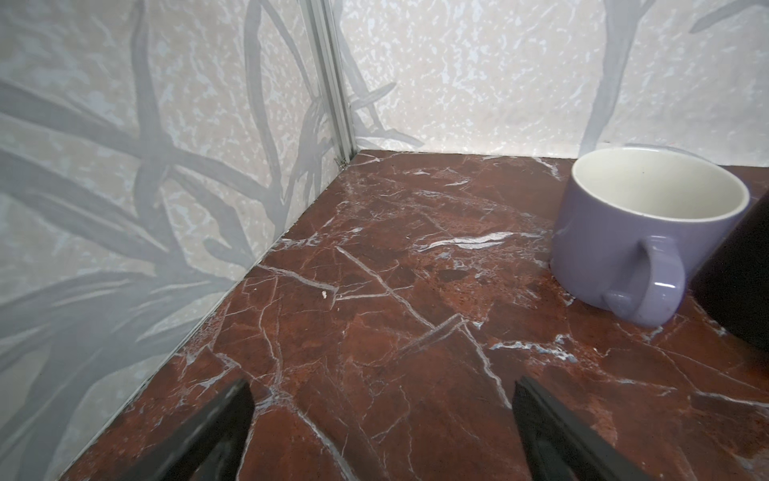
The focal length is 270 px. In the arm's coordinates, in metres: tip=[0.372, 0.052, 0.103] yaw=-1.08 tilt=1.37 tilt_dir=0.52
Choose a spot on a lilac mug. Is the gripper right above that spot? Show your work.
Lilac mug: pixel (653, 206)
Going straight down, the gripper lands at: (403, 475)
Offset right in the image ≈ 0.204 m
Offset up in the image ≈ 0.130 m
Image right, in the arm's axes = (cos(yaw), sin(yaw)) = (cos(-1.08), sin(-1.08)) = (0.471, -0.882)
Image up, in the arm's axes = (-sin(yaw), cos(yaw)) = (0.882, 0.471)
Move = offset right × image right + offset up × image up = 0.204 × (0.471, -0.882) + 0.130 × (0.882, 0.471) = (0.211, -0.119) m
New position = tip + move = (0.372, 0.052) + (0.211, -0.119) = (0.583, -0.067) m
Length of the move = √(0.211² + (-0.119)²) = 0.242 m
Lined up (within 0.02 m)? 0.242 ≥ 0.02, so no
